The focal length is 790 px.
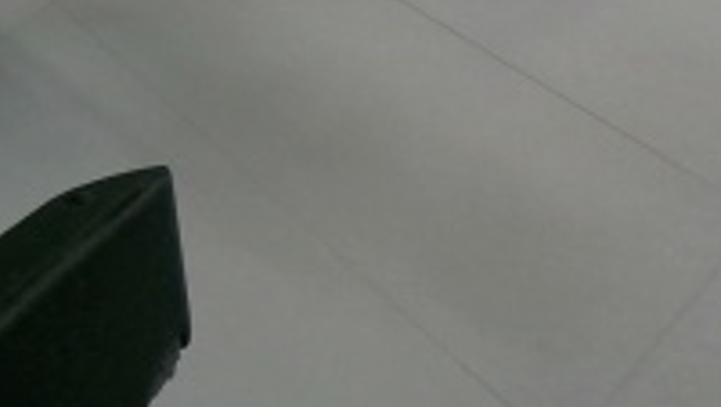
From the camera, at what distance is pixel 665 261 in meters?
0.223

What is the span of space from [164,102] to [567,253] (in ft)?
0.569

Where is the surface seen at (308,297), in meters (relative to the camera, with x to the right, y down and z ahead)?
(-0.015, 0.029, 0.256)

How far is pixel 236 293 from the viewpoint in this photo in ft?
0.871

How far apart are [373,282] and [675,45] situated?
0.438 feet

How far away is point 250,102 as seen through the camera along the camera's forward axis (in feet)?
1.012

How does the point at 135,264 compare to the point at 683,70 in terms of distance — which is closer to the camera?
the point at 135,264

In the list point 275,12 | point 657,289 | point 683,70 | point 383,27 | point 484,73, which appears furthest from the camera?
point 275,12

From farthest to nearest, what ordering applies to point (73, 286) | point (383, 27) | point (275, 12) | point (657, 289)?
point (275, 12) > point (383, 27) > point (657, 289) > point (73, 286)

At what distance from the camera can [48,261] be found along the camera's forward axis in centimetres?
7.4

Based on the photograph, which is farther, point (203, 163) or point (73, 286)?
point (203, 163)

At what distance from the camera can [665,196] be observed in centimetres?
23.3

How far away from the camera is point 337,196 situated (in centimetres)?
27.3

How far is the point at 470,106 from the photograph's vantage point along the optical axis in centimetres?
27.5

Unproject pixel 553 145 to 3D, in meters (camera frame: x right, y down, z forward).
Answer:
(0.065, -0.019, 0.255)

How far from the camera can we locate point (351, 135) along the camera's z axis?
0.934 ft

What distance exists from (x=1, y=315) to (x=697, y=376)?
0.608 feet

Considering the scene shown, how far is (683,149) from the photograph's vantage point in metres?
0.239

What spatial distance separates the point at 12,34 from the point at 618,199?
280mm

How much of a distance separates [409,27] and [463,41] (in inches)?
0.98

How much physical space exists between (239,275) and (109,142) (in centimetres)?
9.0

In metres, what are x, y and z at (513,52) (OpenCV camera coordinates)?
(0.057, -0.056, 0.281)
